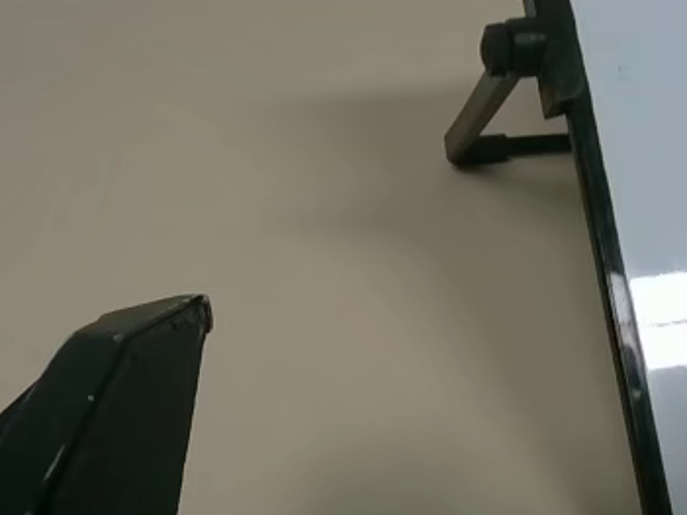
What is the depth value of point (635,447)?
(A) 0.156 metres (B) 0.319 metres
(A) 0.156 metres
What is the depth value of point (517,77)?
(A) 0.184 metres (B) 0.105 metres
(A) 0.184 metres
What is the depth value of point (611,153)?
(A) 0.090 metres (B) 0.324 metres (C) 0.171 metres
(C) 0.171 metres
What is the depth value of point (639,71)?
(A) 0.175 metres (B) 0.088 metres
(A) 0.175 metres
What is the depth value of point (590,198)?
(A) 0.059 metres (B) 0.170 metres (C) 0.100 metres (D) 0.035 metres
(B) 0.170 metres
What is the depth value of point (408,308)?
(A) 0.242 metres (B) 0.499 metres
(A) 0.242 metres
